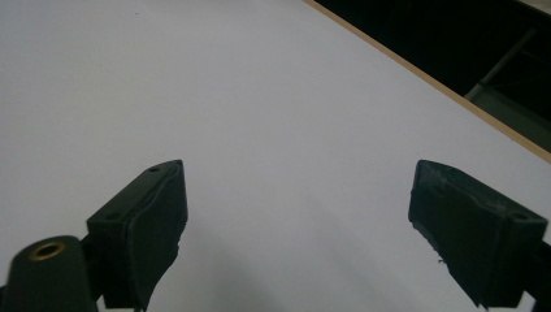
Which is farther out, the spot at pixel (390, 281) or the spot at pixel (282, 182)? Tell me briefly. The spot at pixel (282, 182) is deeper.
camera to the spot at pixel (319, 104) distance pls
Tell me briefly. About 10.2 inches from the camera.
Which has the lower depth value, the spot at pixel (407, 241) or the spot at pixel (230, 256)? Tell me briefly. It's the spot at pixel (230, 256).
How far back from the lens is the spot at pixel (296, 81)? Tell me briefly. Close to 10.9 inches.
